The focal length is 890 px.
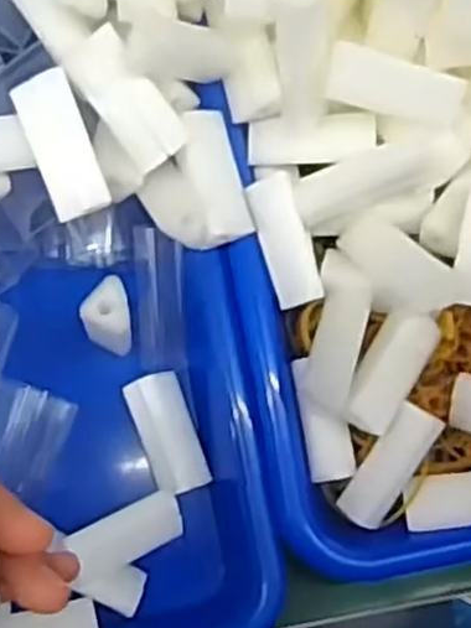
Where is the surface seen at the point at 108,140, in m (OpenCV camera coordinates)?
(-0.043, -0.058, 0.309)

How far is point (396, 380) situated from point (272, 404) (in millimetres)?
44

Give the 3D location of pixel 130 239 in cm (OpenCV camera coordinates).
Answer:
(-3.9, -2.7, 33.3)

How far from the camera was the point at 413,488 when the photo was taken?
324 mm

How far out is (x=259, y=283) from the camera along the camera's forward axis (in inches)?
12.72

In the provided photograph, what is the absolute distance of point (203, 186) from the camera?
12.55 inches

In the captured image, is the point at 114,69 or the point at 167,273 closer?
the point at 114,69

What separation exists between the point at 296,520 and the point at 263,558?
1.8 centimetres

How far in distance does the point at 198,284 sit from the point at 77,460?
3.22 inches

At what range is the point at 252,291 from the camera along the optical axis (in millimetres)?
323

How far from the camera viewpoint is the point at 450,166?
0.330 meters

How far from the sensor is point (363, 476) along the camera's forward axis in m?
0.319

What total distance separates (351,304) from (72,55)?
128 mm

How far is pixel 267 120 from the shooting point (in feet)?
1.088

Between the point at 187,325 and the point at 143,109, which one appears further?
the point at 187,325

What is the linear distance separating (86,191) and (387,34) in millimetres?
115

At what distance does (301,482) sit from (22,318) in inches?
4.76

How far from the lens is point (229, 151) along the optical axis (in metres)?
0.324

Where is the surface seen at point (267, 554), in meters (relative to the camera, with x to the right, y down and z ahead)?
(0.011, 0.085, 0.310)

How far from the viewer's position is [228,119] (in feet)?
1.077
